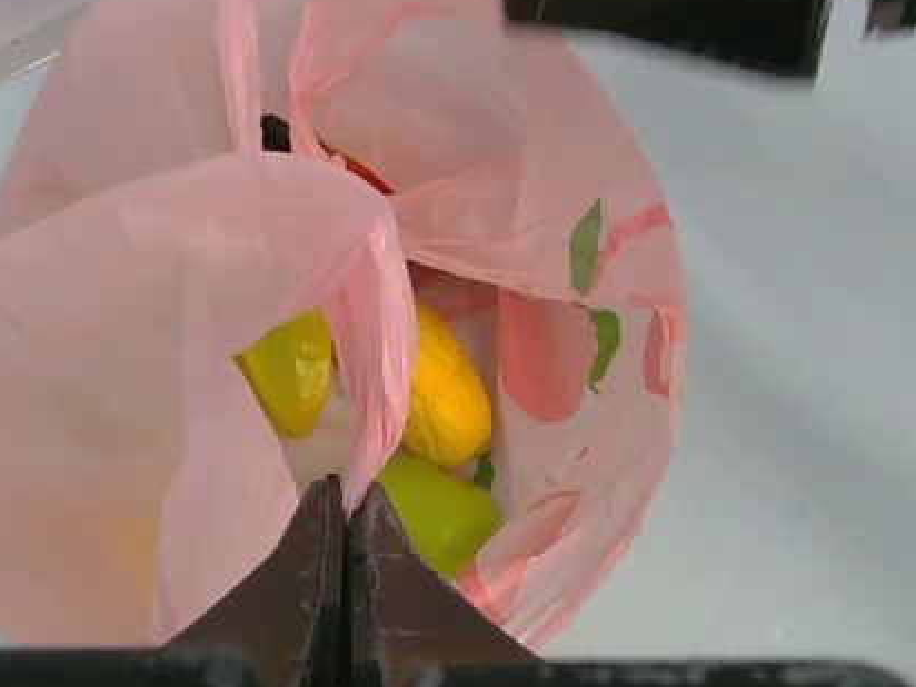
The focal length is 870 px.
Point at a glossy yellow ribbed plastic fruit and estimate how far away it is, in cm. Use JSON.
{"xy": [450, 410], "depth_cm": 37.6}
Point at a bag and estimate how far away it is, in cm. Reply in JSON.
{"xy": [50, 425], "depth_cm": 38.1}
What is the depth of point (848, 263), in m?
0.430
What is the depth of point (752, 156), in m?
0.447
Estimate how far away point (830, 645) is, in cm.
37.7
